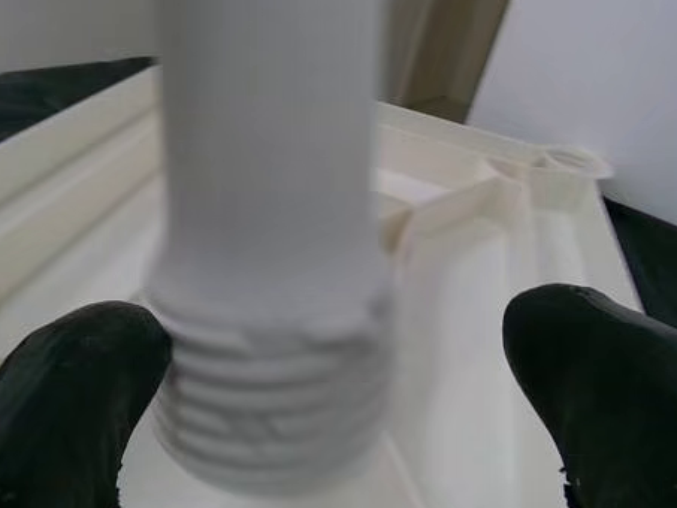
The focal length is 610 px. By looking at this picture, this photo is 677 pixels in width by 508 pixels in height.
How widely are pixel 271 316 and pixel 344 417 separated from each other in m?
0.022

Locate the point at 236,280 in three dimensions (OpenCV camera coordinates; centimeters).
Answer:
(-1.6, 0.4, 9.3)

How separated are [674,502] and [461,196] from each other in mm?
345

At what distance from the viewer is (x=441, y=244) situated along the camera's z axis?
362 millimetres

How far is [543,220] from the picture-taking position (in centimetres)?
39.9

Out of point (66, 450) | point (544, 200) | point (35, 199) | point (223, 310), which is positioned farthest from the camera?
point (544, 200)

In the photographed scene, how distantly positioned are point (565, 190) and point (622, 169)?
0.071m

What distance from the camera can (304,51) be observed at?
0.081m

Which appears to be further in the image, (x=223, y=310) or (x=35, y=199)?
(x=35, y=199)

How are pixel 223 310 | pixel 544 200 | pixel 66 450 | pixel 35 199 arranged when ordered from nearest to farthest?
pixel 66 450 < pixel 223 310 < pixel 35 199 < pixel 544 200

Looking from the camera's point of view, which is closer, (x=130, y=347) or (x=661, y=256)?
(x=130, y=347)

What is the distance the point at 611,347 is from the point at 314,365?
1.58 inches

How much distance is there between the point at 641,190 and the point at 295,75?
0.435 m

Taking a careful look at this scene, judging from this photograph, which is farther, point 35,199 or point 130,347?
point 35,199

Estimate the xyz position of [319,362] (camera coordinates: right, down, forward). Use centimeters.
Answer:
(-0.3, 1.6, 9.2)

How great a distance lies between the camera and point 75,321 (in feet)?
0.258

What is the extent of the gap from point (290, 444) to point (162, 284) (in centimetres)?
3.3

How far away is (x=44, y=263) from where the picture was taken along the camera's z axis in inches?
10.33

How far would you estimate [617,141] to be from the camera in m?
0.458

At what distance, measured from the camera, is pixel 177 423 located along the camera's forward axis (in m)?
0.096

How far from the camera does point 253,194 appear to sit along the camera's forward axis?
0.089 metres

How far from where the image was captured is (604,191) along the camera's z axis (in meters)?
0.471

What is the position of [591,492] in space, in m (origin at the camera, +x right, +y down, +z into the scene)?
(0.032, 0.030, 0.081)
